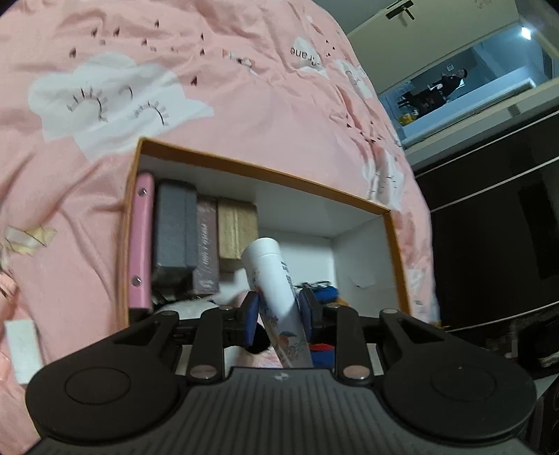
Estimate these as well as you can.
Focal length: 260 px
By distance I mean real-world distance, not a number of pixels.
**The point at (x=317, y=225) to the point at (x=365, y=159), how far? Tell me briefly.**
About 10.8 inches apart.

**Does the point at (x=365, y=159) sit beyond the 9 inches mark from the camera? (Y/N)**
Y.

**Camera distance of the point at (x=404, y=91)? Tell me briefly.**
That's 145.1 inches.

**I'd like to know how much farther the point at (x=139, y=44) is than the point at (x=257, y=254) from where the camera is. Tell me briefly.**
About 5.2 inches further away.

